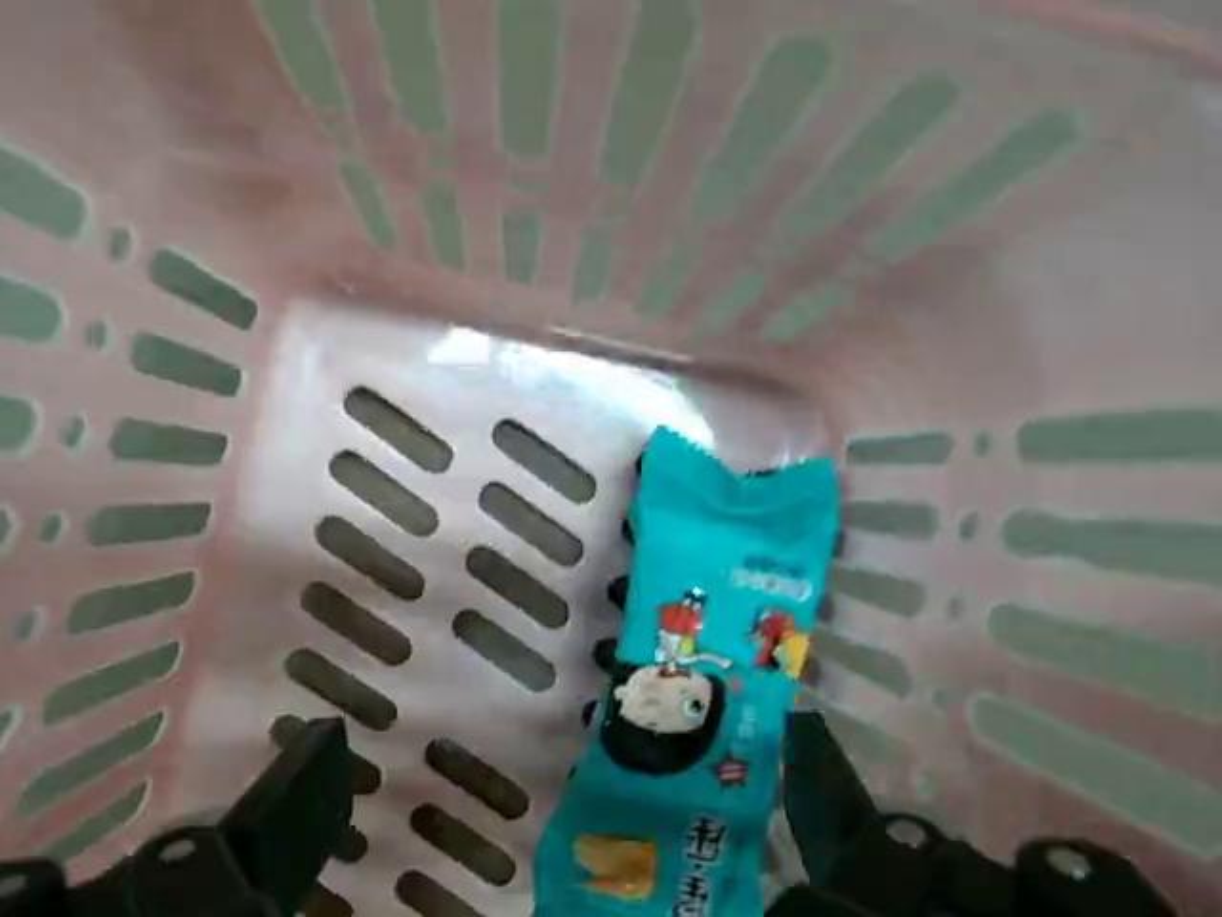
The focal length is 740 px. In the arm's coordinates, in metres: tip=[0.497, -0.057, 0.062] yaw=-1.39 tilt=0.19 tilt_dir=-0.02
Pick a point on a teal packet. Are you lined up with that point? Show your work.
Teal packet: pixel (655, 830)
Where the gripper would land: (577, 670)
Offset right in the image ≈ 0.020 m
Offset up in the image ≈ -0.032 m
Image right, in the arm's axes = (cos(yaw), sin(yaw)) = (cos(-1.39), sin(-1.39)) = (0.180, -0.984)
Image up, in the arm's axes = (-sin(yaw), cos(yaw)) = (0.984, 0.180)
Move = offset right × image right + offset up × image up = 0.020 × (0.180, -0.984) + (-0.032) × (0.984, 0.180) = (-0.028, -0.025) m
Goal = tip + move = (0.497, -0.057) + (-0.028, -0.025) = (0.469, -0.082) m
Distance to move = √((-0.028)² + (-0.025)²) = 0.038 m
Lined up (within 0.02 m)? 0.038 ≥ 0.02, so no
